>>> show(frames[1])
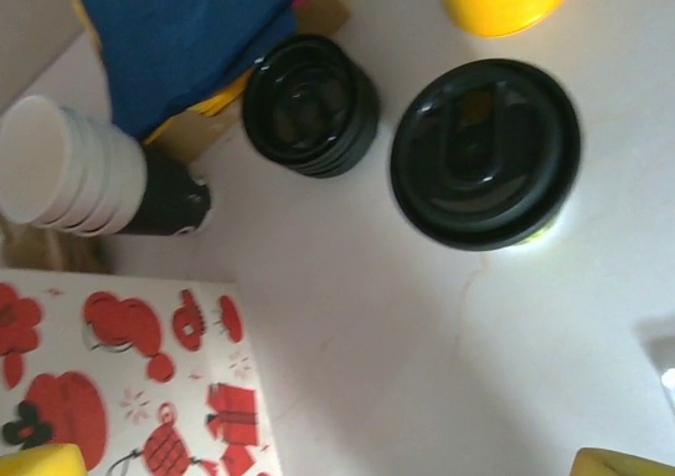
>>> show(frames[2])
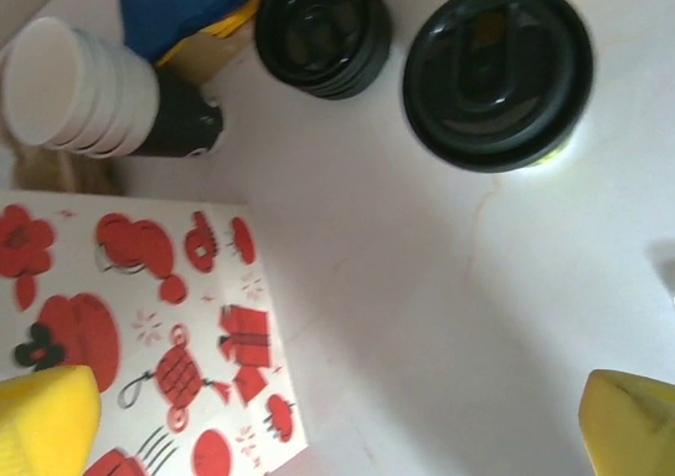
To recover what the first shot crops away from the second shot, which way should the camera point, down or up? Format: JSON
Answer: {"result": "down"}
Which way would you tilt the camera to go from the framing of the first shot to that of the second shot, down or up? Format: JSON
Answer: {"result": "down"}
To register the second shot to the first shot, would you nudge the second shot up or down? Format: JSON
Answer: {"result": "down"}
